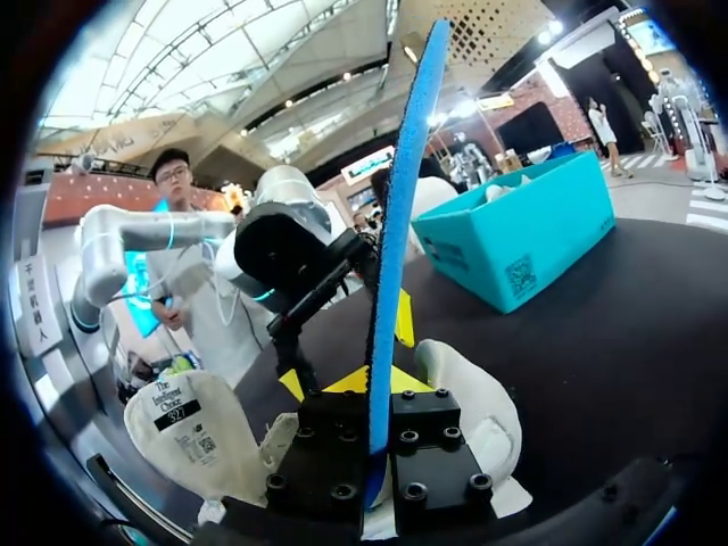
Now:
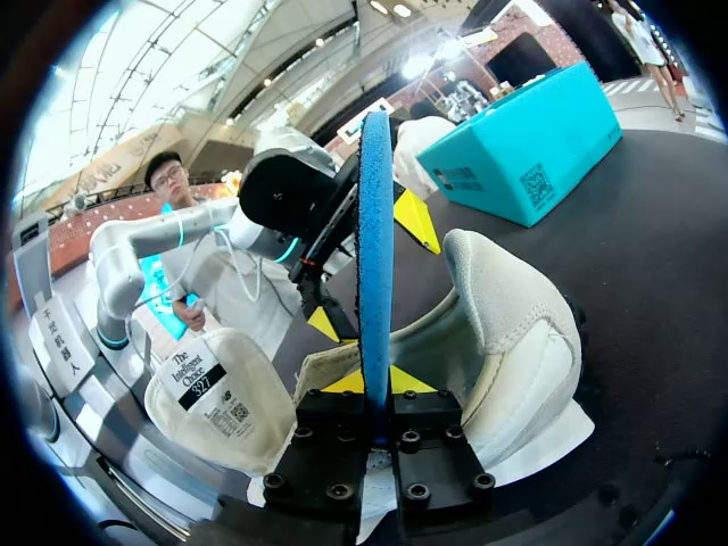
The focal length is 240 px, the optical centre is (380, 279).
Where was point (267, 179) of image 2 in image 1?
[264, 234]
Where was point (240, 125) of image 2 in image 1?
[253, 139]
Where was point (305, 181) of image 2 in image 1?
[300, 244]
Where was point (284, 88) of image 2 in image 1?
[303, 114]
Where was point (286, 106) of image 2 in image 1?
[299, 132]
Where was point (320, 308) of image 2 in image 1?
[292, 370]
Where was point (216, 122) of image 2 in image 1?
[232, 129]
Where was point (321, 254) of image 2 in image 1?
[301, 315]
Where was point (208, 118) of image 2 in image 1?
[226, 123]
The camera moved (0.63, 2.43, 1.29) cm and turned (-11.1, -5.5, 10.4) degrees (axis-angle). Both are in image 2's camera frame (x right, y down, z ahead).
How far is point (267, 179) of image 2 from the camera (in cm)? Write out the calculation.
Same point in image 1: (264, 234)
Lens distortion: too large to triangulate
Depth by eye ≈ 16.6 cm
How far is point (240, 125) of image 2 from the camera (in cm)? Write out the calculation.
Same point in image 1: (253, 139)
Lens distortion: too large to triangulate
Depth by eye ≈ 456.1 cm
